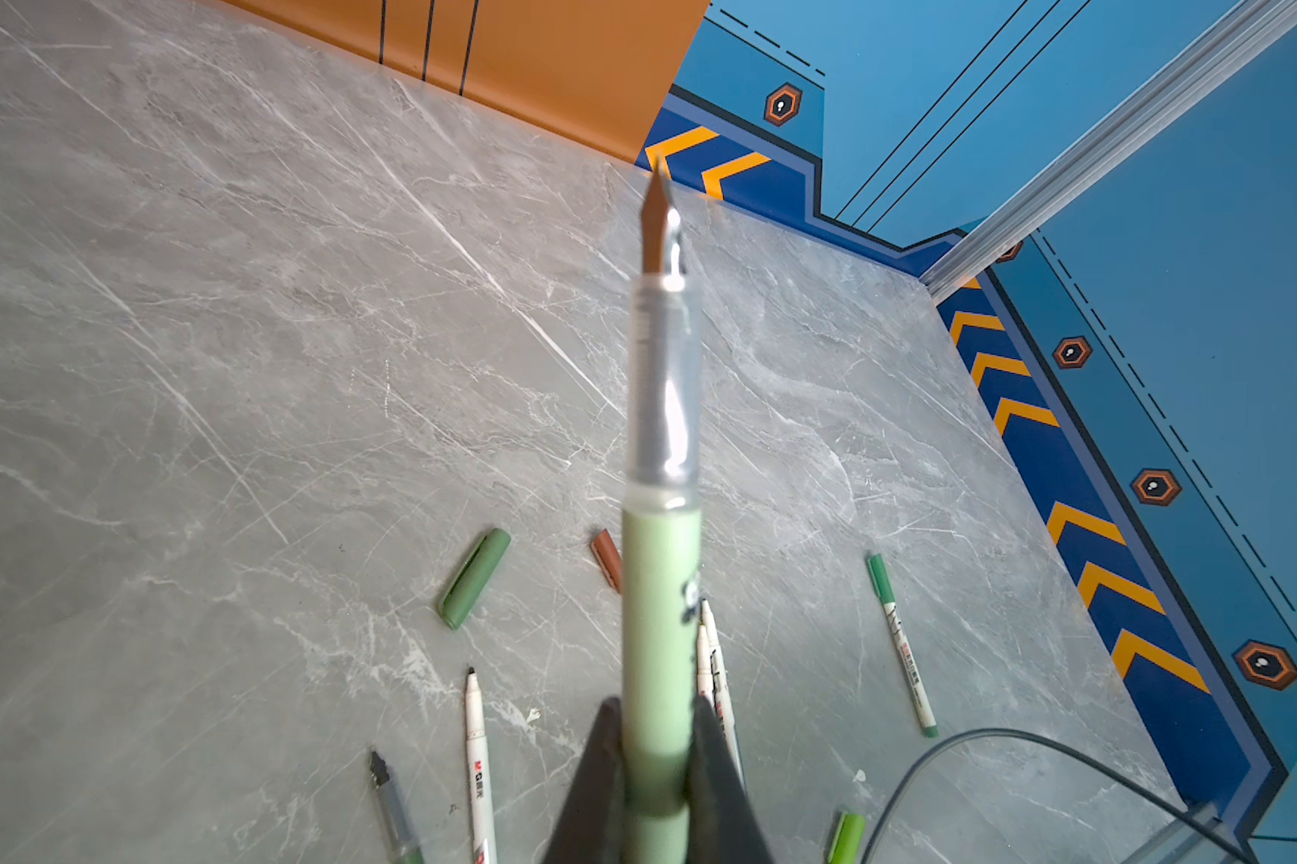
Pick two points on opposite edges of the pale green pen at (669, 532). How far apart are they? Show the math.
Physical size ~ 1.1 cm
Edge pixels: (622, 532), (701, 532)
Size in pixels = 701 - 622 = 79 px
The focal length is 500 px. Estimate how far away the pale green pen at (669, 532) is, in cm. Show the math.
Depth = focal length * physical size / size in pixels = 500 * 1.1 / 79 = 7.0 cm
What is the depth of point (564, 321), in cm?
42.4
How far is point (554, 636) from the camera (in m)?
0.307
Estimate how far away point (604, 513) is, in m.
0.360
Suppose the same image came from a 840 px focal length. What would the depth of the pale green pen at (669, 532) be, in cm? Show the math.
Depth = focal length * physical size / size in pixels = 840 * 1.1 / 79 = 11.7 cm
